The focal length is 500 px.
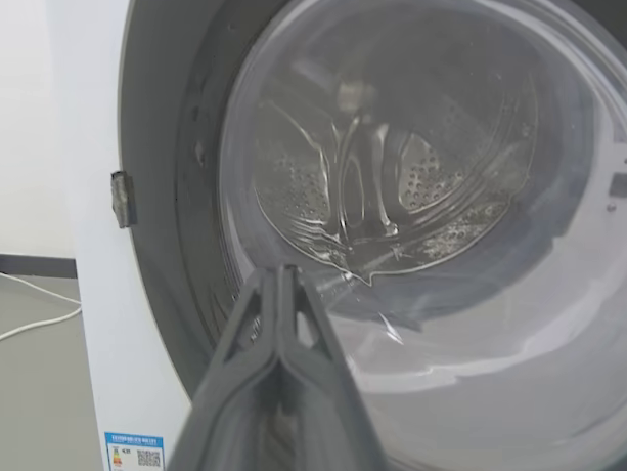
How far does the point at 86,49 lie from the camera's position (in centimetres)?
39.9

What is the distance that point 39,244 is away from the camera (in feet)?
3.69

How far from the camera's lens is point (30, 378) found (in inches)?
33.76

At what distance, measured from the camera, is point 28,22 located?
3.024ft

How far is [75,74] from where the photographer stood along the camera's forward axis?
40.8cm

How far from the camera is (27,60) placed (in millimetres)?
955

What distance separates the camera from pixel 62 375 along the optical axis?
0.87 metres

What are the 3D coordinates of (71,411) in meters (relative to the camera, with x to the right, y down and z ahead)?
(-0.395, 0.285, 0.797)

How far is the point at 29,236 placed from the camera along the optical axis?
3.656ft

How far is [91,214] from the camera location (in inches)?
18.08
